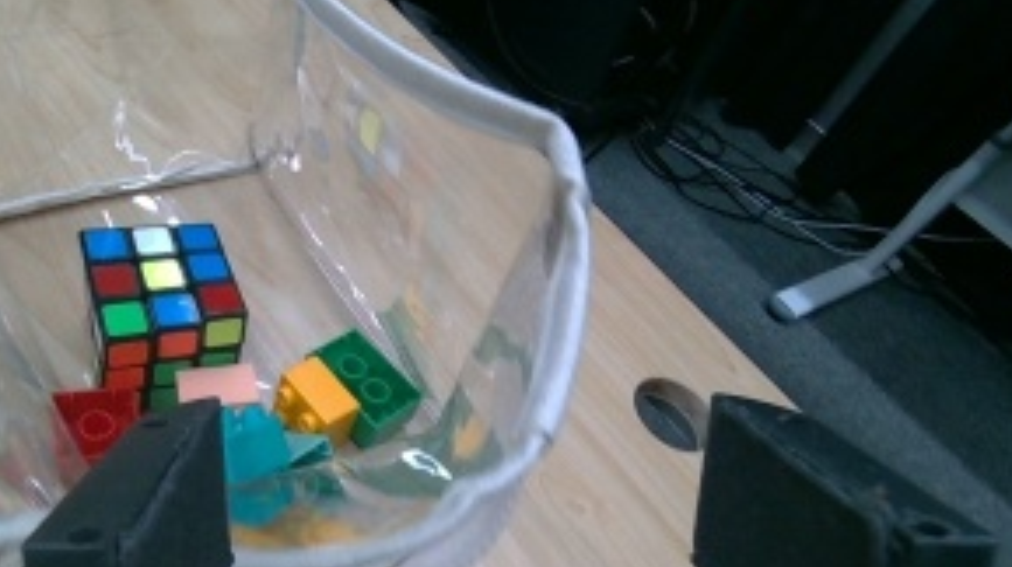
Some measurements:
Input: Any idea how wide the cube puzzle @ (169,313) is?
Output: Around 57 mm.
Input: What's the distance to the cube puzzle @ (169,313) from the camera position?
Output: Around 289 mm.
